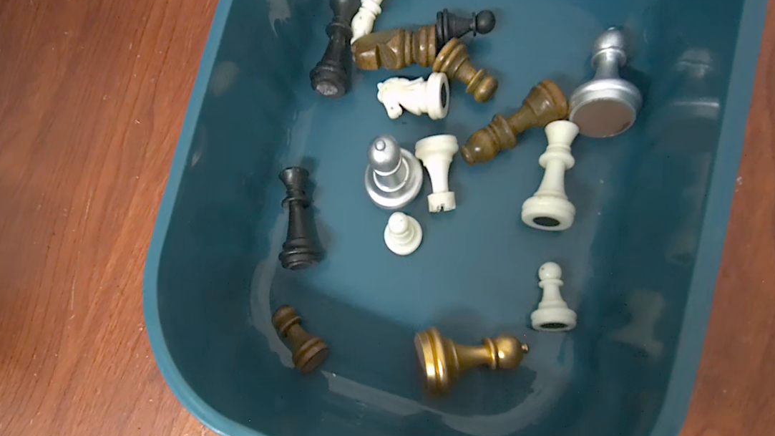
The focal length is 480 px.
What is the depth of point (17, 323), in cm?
25.1
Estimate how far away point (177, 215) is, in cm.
16.7
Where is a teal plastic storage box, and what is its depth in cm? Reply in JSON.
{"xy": [174, 318], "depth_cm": 16.5}
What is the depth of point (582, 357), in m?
0.18
